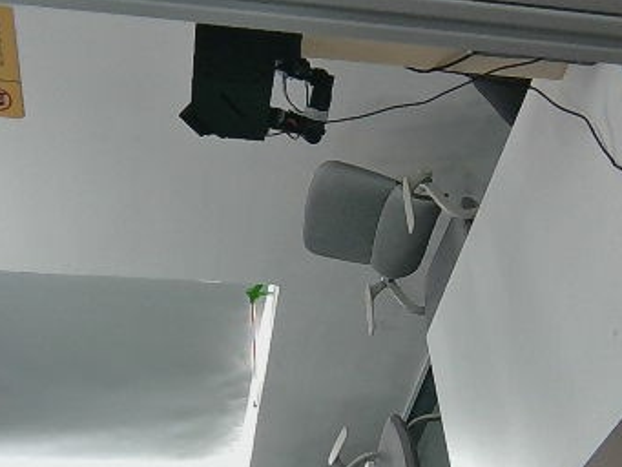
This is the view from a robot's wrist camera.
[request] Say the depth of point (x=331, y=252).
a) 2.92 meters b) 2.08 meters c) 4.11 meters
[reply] a
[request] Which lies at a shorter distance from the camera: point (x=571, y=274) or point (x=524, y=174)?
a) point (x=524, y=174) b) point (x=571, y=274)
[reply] b
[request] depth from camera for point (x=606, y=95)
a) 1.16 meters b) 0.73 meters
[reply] a
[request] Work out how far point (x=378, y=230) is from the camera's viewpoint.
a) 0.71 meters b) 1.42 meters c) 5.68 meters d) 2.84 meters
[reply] d
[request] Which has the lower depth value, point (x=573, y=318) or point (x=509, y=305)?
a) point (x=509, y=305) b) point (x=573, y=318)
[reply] b
